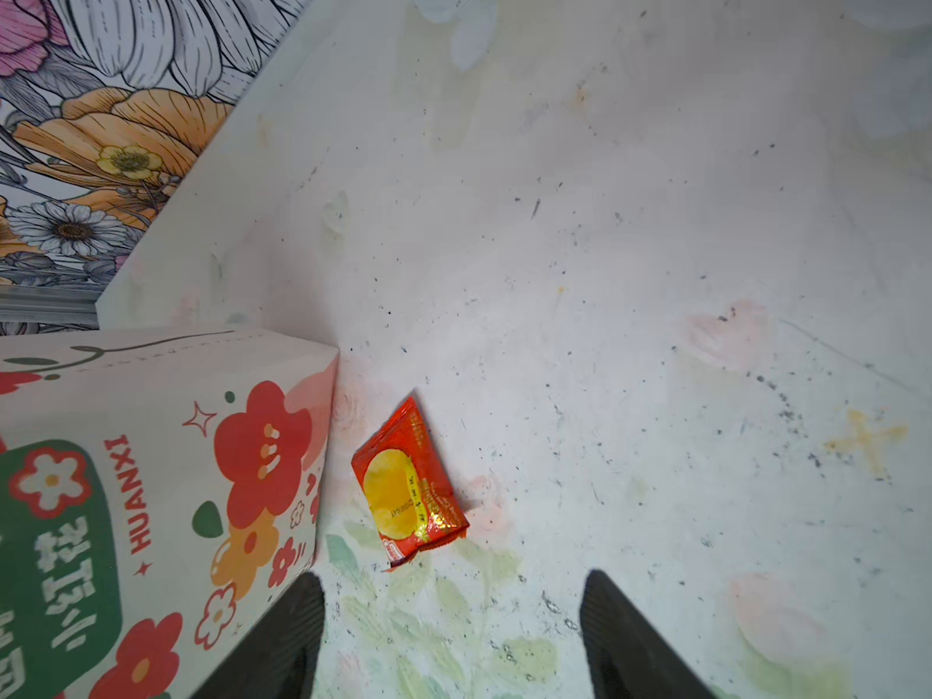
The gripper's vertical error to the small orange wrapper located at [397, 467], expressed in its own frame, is 10.5 cm down.
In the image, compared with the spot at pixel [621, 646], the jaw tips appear higher.
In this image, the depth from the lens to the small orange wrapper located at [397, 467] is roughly 29.4 cm.
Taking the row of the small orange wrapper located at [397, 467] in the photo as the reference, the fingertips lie below it.
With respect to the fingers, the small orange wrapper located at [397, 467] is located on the left.
